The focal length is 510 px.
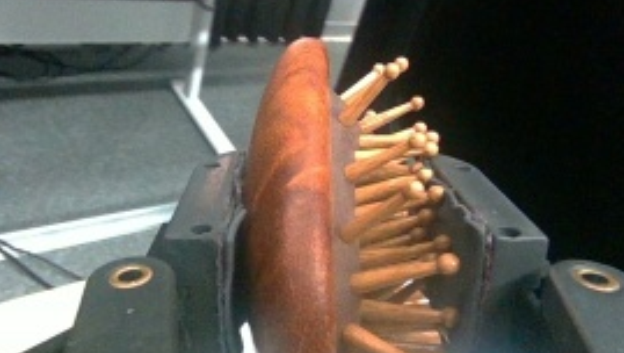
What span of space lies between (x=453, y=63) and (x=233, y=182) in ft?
4.632

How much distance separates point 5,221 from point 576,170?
138.8 centimetres

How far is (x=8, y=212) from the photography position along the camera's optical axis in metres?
1.251

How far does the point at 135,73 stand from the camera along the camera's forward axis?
1936 mm

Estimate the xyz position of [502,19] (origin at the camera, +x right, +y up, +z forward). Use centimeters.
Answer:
(47.2, 39.1, 127.7)

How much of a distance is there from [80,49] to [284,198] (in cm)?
215.1

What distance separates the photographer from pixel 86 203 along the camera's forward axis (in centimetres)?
135.2

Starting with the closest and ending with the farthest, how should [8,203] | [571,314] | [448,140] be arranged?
[571,314] < [8,203] < [448,140]

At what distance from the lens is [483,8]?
1.312m

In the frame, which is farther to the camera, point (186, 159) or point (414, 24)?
point (186, 159)

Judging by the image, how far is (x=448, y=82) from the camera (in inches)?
56.60

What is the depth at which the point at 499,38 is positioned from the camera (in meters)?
1.293

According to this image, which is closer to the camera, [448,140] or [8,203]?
[8,203]

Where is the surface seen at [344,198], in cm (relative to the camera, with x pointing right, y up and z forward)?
(0.6, -0.4, 9.5)

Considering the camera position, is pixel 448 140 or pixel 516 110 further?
pixel 448 140

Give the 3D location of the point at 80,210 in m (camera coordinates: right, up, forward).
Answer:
(-0.627, -0.091, 1.326)

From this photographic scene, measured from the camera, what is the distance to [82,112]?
1653mm

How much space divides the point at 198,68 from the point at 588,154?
122.9cm

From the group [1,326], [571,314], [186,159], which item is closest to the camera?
[571,314]

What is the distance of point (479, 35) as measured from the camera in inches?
52.66

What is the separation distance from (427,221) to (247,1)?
2315mm

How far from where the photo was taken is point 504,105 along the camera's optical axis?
4.307 feet

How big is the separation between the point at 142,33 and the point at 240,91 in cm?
51.9
